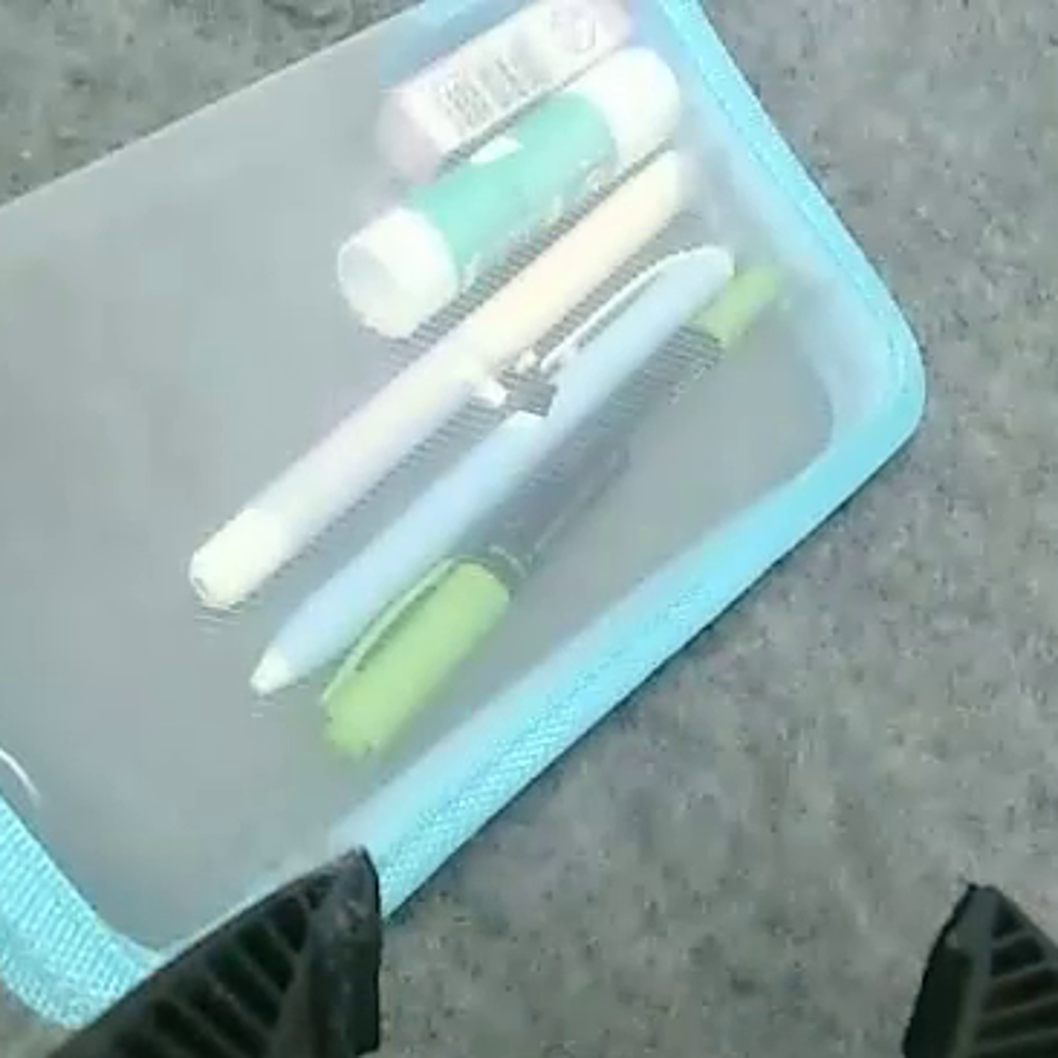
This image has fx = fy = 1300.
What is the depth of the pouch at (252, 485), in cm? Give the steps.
Real size ~ 14.0 cm
Edge pixels: (101, 162), (433, 871)
Size in pixels = sqrt((433 - 101)**2 + (871 - 162)**2) = 783 px
Distance from the camera = focal length * real size / size in pixels = 1300 * 14.0 / 783 = 23.2 cm
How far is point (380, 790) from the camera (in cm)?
22.4
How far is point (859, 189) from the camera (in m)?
0.306
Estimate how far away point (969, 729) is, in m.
0.277
